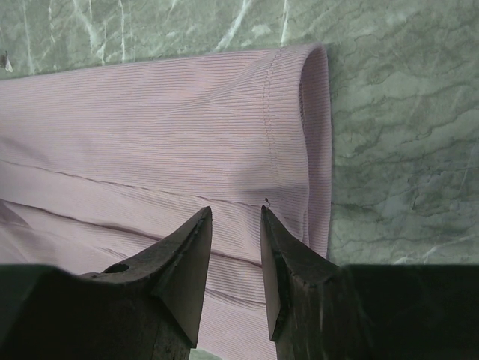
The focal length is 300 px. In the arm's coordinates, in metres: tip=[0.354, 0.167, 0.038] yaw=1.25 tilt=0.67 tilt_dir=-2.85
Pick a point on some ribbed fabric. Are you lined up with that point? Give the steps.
Ribbed fabric: at (150, 112)
Spot straight below the gripper: (251, 199)
Gap right in the image ≈ -0.068 m
Gap up in the image ≈ 0.045 m
Image right, in the arm's axes = (cos(yaw), sin(yaw)) = (cos(1.25), sin(1.25)) = (0.315, 0.949)
Image up, in the arm's axes = (-sin(yaw), cos(yaw)) = (-0.949, 0.315)
Move = gap right × image right + gap up × image up = -0.068 × (0.315, 0.949) + 0.045 × (-0.949, 0.315) = (-0.064, -0.050) m
New position = tip + move = (0.354, 0.167) + (-0.064, -0.050) = (0.290, 0.117) m
Length of the move = √((-0.064)² + (-0.050)²) = 0.081 m
Lined up (within 0.02 m)? 0.081 ≥ 0.02, so no
